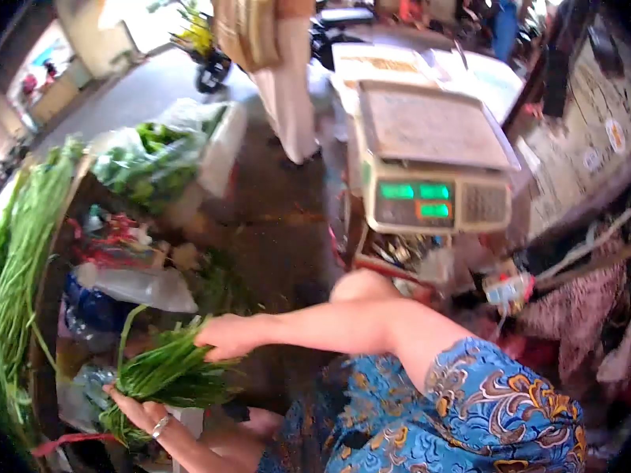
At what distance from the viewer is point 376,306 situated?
308 millimetres

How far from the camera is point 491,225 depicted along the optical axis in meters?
0.389

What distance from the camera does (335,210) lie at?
109.8 cm

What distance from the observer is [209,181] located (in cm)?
83.1

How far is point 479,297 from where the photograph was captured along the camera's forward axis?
1.925ft

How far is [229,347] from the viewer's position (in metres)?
0.338

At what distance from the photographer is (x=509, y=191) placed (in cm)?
37.4

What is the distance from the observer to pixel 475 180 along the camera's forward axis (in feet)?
1.227

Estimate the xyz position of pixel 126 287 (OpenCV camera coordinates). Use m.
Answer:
(-0.515, 0.137, 0.503)

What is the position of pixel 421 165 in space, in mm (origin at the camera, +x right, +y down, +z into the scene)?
(182, -124, 379)

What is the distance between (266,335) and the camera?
1.089ft

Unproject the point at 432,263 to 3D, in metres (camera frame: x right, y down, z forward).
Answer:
(0.298, 0.069, 0.565)
